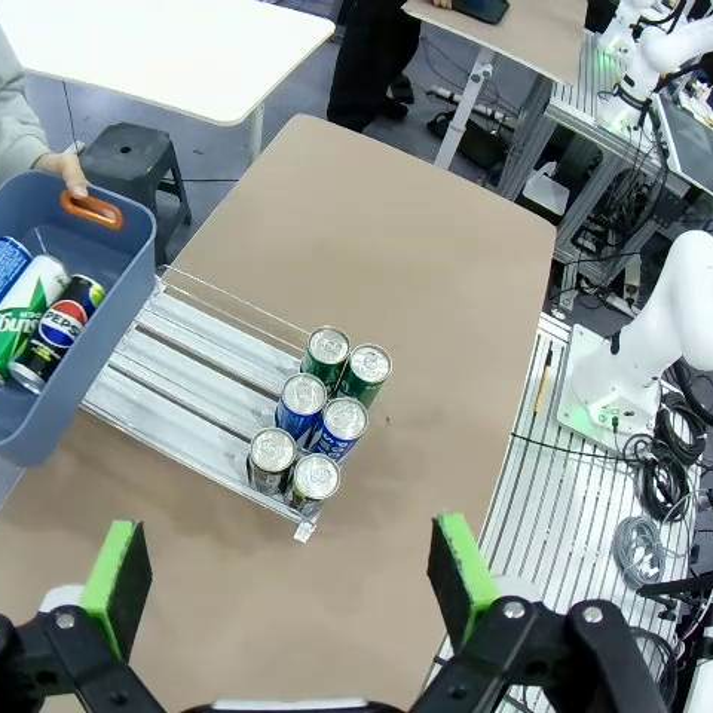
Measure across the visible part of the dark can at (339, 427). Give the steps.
Real span ≈ 4.7 cm
Opposite edges: (321, 420), (359, 436)
Apparent span = √((359 − 321)² + (436 − 420)²) = 41 px
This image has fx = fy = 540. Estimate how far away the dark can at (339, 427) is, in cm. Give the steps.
Distance = focal length × real span / apparent span = 540 × 4.7 / 41 = 61.9 cm
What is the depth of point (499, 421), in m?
0.78
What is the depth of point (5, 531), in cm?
61.6
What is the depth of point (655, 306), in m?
0.75
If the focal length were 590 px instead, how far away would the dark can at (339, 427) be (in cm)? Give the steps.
Distance = focal length × real span / apparent span = 590 × 4.7 / 41 = 67.6 cm
